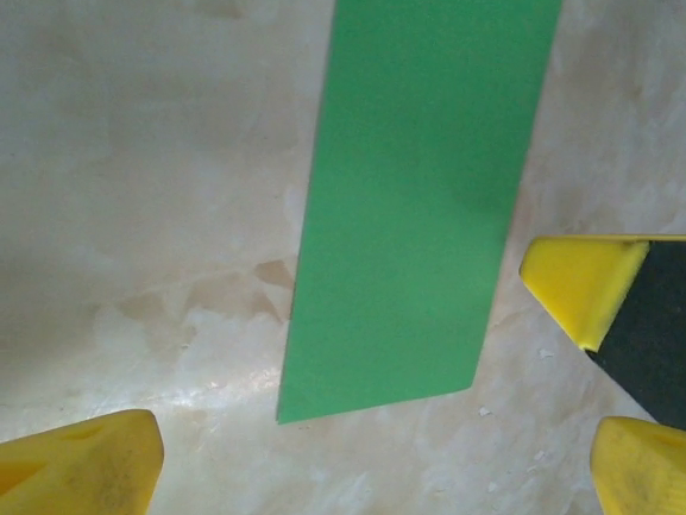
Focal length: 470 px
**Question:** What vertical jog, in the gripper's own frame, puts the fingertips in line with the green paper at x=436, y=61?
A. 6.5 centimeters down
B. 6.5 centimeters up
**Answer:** B

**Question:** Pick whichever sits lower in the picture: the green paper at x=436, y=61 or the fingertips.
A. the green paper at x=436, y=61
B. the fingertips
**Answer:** B

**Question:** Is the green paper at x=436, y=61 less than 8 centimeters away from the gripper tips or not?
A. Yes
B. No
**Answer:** B

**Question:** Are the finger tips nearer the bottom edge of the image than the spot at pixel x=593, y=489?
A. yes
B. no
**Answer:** B

